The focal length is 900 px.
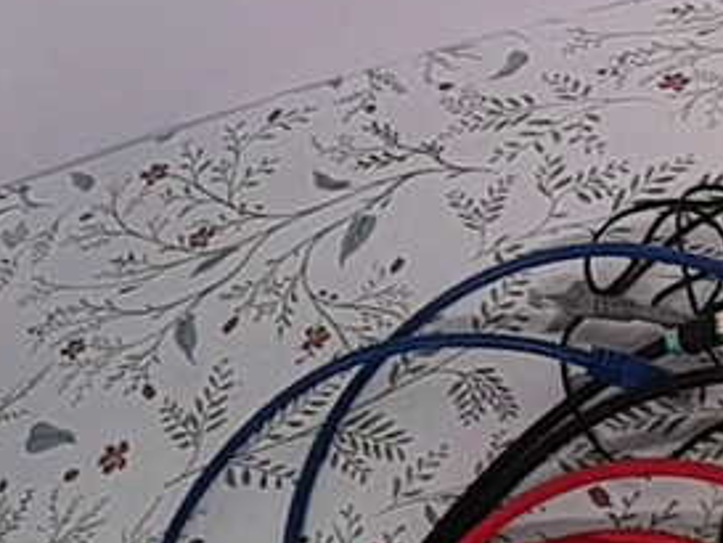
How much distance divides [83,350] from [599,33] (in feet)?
1.071

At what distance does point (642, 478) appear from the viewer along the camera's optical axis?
314 mm

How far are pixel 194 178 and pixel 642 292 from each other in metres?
0.265

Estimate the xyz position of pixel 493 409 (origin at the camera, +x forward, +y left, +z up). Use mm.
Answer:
(354, -53, -53)

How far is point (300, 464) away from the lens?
36.6 cm

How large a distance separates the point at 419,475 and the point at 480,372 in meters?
0.050

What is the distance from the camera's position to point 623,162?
1.355 feet

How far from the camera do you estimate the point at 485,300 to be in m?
0.389

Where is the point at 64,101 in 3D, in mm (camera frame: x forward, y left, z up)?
(535, 182, 108)

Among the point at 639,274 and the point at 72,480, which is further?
the point at 72,480

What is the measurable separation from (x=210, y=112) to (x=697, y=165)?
29.3 centimetres

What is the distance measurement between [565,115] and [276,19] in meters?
0.171

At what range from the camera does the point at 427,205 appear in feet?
1.434

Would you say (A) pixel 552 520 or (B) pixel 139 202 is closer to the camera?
(A) pixel 552 520

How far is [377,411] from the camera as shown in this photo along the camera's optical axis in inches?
14.58

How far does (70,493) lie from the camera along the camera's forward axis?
393 millimetres

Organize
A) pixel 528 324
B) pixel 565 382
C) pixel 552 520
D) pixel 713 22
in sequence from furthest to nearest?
1. pixel 713 22
2. pixel 528 324
3. pixel 565 382
4. pixel 552 520

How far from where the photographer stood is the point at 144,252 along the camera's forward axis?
0.487m

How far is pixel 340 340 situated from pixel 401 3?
0.205 metres

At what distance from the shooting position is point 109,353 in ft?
1.458

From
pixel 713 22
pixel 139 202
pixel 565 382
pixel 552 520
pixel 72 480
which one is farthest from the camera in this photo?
pixel 139 202

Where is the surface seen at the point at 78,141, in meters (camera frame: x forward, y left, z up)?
(0.562, 0.181, 0.086)

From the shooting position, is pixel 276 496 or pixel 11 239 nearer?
pixel 276 496
